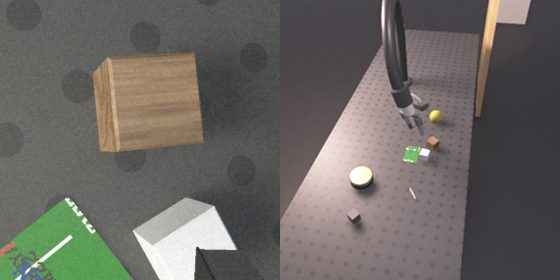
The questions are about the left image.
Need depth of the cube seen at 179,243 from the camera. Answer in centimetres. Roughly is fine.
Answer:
16 centimetres from the camera.
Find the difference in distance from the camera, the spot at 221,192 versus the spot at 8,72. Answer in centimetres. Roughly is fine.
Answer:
I'd say 3 centimetres.
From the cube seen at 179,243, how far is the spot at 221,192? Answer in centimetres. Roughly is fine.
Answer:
Approximately 5 centimetres.
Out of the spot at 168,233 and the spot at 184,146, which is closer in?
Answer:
Going with the spot at 168,233.
